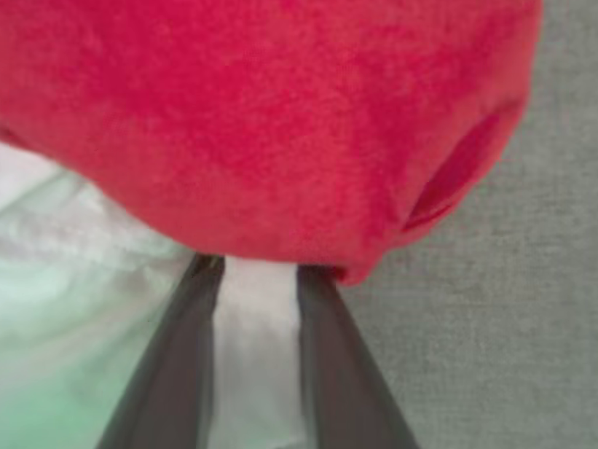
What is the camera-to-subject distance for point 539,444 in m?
0.104

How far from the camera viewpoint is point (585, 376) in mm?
94

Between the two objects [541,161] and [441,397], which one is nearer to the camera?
[541,161]

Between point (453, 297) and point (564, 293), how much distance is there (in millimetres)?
23

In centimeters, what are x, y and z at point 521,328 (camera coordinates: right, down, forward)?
(5.1, 2.4, 9.1)

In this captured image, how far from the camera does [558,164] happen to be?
0.076m

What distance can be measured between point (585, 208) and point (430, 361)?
4.8 cm

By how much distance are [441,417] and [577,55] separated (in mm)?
90

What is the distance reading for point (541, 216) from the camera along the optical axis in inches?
3.17

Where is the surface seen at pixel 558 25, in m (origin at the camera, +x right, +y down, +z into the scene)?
(0.047, -0.036, 0.068)

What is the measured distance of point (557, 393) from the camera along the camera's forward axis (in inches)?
3.82

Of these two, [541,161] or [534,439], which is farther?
[534,439]

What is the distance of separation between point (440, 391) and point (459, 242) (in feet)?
0.138

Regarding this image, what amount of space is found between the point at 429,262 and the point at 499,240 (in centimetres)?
1.5

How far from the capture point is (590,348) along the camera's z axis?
9.1 centimetres

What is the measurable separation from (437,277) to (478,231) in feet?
0.045

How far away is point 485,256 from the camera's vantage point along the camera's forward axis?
0.278 feet

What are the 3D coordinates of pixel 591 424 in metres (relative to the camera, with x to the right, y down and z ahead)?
(0.073, 0.050, 0.100)

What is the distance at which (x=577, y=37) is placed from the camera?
0.068 m

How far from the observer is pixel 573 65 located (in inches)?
2.75
